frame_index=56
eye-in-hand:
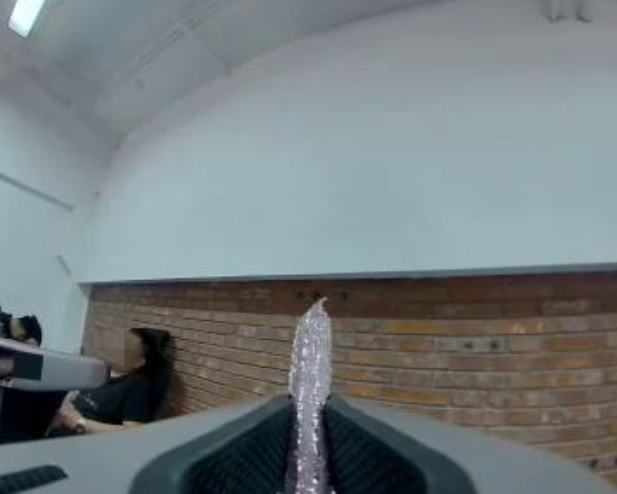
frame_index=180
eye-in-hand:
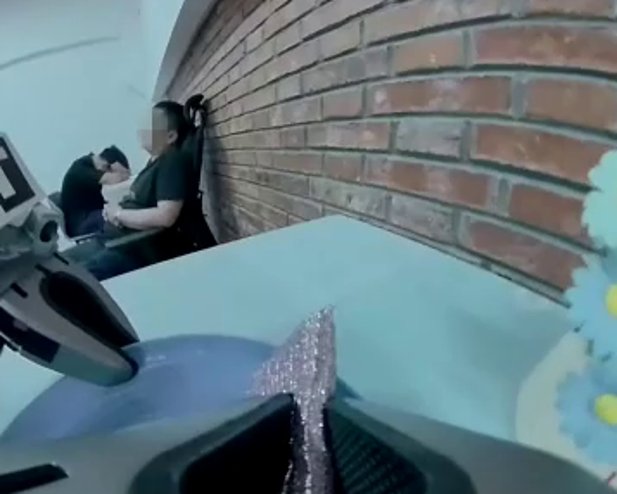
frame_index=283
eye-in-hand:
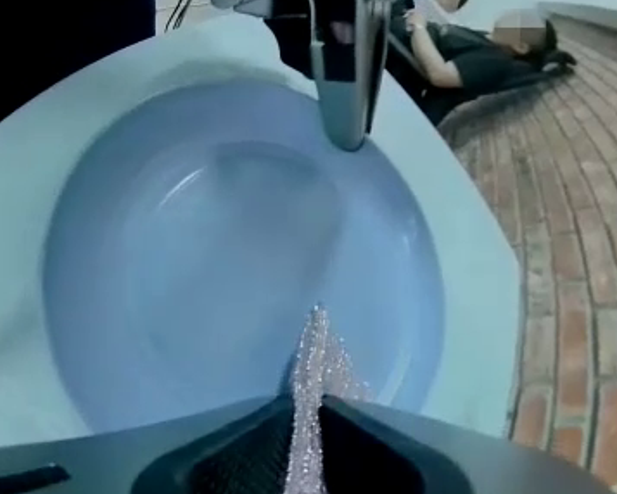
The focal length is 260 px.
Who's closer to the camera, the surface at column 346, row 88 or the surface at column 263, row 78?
the surface at column 346, row 88
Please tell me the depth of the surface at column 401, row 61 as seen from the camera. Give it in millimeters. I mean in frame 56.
about 1120mm
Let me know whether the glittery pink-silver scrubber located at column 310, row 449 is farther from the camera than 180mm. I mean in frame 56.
no
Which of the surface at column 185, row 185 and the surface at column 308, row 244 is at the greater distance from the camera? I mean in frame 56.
the surface at column 185, row 185
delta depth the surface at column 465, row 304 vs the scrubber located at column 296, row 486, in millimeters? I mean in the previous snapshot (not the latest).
about 158mm
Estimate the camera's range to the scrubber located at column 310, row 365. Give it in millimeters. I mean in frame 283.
about 110mm
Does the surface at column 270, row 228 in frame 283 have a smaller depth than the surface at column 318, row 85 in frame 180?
yes
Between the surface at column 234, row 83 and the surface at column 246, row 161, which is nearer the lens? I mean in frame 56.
the surface at column 246, row 161
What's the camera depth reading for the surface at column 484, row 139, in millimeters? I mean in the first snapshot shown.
about 817mm
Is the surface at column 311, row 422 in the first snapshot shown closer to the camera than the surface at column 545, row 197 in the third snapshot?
yes
